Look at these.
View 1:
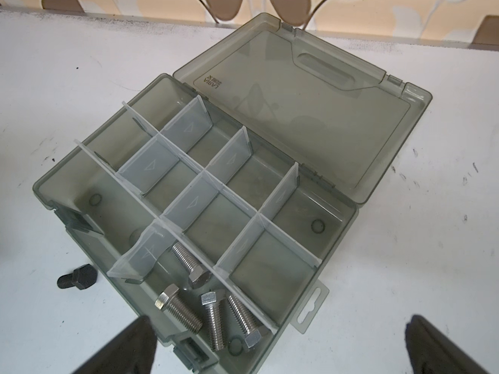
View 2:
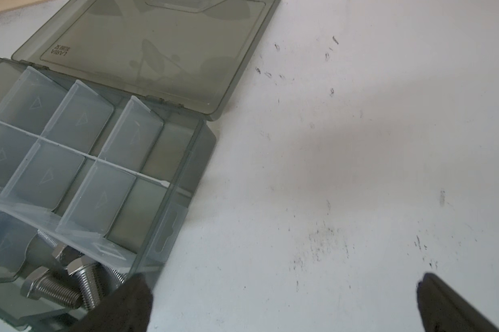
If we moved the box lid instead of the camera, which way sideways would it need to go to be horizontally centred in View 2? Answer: Right
